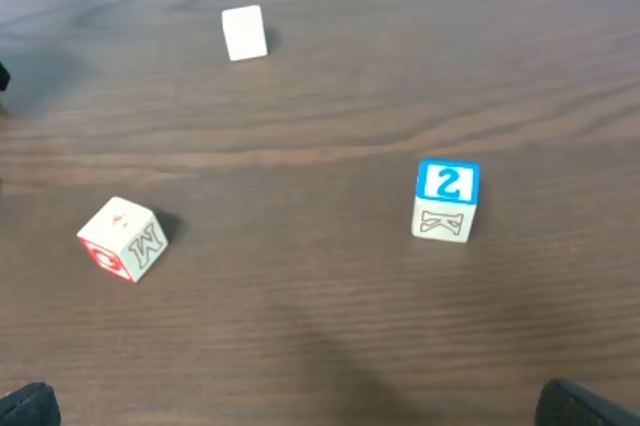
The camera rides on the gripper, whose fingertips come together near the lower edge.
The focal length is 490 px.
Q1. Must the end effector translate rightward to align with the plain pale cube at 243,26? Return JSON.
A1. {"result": false}

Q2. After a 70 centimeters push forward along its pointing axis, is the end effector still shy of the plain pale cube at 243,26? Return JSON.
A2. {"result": false}

